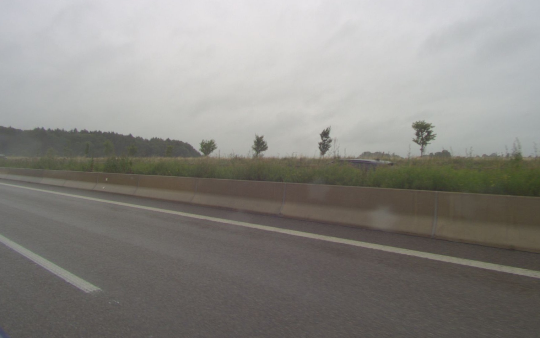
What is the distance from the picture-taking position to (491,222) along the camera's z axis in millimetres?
5709

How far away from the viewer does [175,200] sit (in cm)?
1130

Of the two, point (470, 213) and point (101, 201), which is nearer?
point (470, 213)

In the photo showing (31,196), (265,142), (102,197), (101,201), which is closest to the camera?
(101,201)

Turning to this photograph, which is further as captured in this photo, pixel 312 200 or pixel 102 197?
pixel 102 197

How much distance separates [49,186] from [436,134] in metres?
28.4

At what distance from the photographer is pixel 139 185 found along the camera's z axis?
13.1 metres

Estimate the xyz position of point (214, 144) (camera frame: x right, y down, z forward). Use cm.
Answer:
(-808, -349, 5102)

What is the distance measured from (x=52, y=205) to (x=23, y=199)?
2873mm

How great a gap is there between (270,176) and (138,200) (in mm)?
5524

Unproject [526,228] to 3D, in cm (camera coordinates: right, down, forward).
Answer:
(391, 88, 544)

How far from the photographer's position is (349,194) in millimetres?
7447

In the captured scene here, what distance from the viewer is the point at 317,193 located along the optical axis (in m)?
8.01

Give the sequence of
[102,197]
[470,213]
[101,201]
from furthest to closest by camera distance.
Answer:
1. [102,197]
2. [101,201]
3. [470,213]

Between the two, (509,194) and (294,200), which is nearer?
(509,194)

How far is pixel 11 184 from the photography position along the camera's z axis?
21.0 metres

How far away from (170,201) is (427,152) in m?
22.5

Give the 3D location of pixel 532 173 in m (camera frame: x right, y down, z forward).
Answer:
(4.23, 0.07, 5.71)

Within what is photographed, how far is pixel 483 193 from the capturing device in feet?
19.5

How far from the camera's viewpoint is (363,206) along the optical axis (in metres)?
7.24

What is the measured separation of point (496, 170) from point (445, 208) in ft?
4.09

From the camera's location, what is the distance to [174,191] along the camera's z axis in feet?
38.3

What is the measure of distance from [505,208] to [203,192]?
24.9 feet
